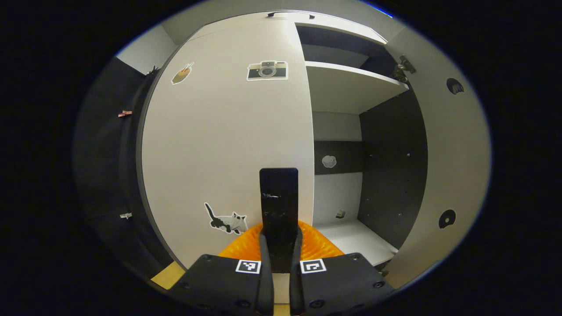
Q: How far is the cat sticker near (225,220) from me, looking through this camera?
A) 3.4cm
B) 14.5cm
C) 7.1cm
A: B)
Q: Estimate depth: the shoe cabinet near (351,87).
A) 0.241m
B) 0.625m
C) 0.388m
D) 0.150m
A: A)
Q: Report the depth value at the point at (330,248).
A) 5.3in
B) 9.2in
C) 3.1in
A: C)
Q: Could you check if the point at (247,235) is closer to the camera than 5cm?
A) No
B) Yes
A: A)
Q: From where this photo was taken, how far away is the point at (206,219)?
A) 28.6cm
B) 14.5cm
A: B)
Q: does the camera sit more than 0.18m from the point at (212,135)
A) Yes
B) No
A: B)
